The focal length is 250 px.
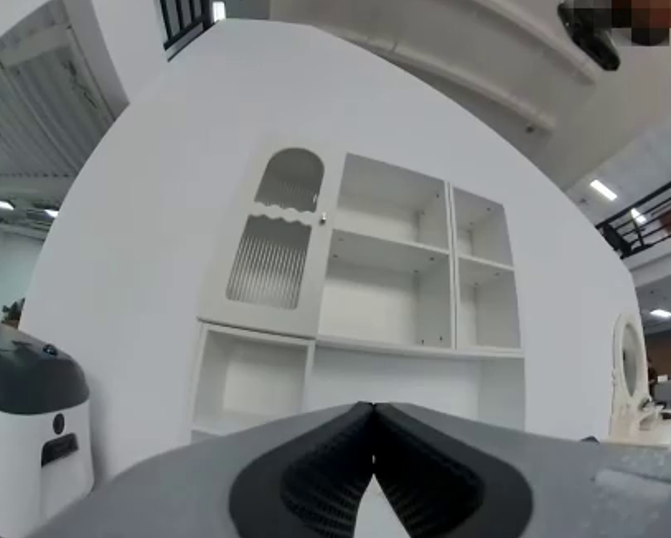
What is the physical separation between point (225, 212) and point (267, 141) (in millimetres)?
331

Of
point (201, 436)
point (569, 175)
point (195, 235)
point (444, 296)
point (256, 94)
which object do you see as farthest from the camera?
point (569, 175)

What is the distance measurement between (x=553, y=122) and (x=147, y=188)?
702.8cm

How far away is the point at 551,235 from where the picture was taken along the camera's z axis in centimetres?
123.8

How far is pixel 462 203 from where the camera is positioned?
37.82 inches

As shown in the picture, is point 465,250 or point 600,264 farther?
point 600,264

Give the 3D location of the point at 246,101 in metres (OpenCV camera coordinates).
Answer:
(-0.510, -0.920, 1.227)

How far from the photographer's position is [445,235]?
2.642 feet

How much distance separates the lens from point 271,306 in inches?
24.58

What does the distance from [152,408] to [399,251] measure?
99.5cm

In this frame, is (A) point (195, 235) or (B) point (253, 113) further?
(B) point (253, 113)

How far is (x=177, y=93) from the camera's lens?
1220mm

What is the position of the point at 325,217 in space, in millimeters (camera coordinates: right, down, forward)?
(-30, -152, 722)

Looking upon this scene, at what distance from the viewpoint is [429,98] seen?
1515mm

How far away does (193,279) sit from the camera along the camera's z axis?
854 millimetres

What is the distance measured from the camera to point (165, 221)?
92.0cm

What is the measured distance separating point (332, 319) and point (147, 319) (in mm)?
664

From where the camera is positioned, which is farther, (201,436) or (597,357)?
(597,357)

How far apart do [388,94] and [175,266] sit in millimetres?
1556

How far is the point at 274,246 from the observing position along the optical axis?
68.2 centimetres

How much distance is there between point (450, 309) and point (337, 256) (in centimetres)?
43.7

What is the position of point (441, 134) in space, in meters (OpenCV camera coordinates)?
(0.631, -0.849, 1.358)

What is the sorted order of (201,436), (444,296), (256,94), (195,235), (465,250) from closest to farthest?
(201,436), (444,296), (195,235), (465,250), (256,94)
